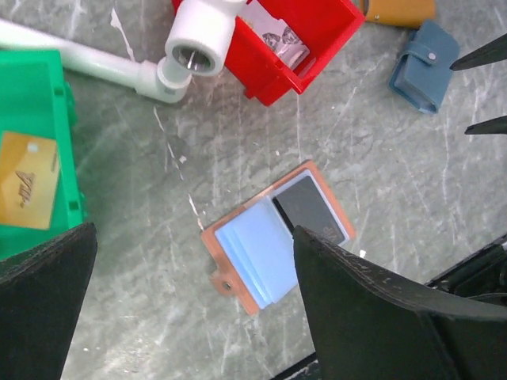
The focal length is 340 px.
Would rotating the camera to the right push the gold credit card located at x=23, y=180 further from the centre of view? yes
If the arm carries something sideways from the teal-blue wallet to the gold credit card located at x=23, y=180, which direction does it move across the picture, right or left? left
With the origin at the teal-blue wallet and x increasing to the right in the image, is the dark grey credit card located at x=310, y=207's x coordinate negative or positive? negative
